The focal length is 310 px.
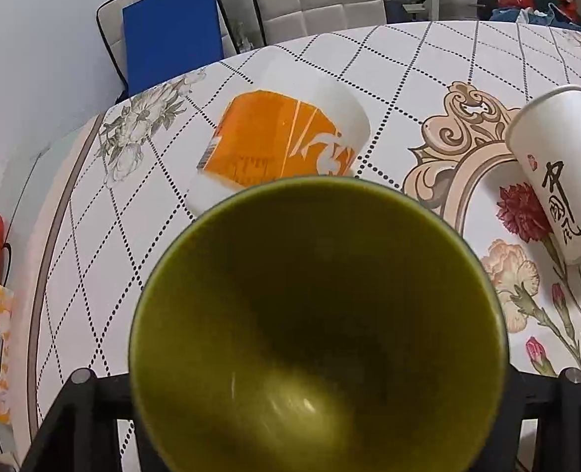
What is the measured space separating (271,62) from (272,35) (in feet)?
2.264

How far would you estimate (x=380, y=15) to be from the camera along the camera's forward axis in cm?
75.4

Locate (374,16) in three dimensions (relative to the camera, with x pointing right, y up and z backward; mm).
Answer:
(250, 697, -757)

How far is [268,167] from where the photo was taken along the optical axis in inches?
5.13

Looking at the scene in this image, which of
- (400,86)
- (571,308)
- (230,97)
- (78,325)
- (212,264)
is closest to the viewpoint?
(212,264)

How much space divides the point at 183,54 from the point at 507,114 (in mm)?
782

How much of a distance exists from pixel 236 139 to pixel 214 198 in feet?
0.095

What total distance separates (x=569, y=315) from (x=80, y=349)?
1.079 ft

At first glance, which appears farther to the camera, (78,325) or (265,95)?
(78,325)

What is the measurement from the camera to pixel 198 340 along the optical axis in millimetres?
75

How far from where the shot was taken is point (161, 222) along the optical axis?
0.216m

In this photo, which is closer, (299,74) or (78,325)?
(299,74)

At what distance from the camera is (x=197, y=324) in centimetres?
7.4

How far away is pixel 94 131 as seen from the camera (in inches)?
12.96

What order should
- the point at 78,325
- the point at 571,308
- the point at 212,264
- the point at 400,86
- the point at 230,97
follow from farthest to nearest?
the point at 230,97
the point at 400,86
the point at 78,325
the point at 571,308
the point at 212,264

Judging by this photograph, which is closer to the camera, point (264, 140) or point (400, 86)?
point (264, 140)

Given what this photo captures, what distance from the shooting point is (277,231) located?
7.0 centimetres

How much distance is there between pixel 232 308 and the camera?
0.271 feet

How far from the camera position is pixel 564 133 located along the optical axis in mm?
103

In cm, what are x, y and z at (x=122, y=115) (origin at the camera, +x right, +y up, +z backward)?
(-21.7, 14.6, -32.2)

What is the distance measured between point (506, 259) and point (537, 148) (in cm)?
6.6

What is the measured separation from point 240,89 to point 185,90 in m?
0.079

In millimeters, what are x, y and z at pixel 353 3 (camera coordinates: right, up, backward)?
(174, 717, -726)
